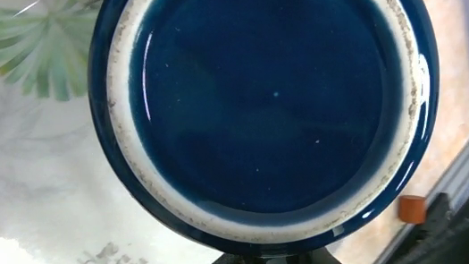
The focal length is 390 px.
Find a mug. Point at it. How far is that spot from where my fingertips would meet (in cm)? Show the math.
Where the fingertips would meet: pixel (277, 232), depth ~ 14.9 cm
Mug: pixel (262, 69), depth ~ 8.8 cm
Forward = object depth - fingertip depth = 8.8 - 14.9 = -6.1 cm
Right of the fingertips ~ -0.4 cm
Down from the fingertips ~ -4.5 cm
Straight-line distance = sqrt(forward**2 + right**2 + down**2) = sqrt((-6.1)**2 + (-0.4)**2 + (-4.5)**2) = 7.6 cm
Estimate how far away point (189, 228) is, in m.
0.09
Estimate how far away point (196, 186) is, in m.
0.09
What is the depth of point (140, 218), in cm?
25.1
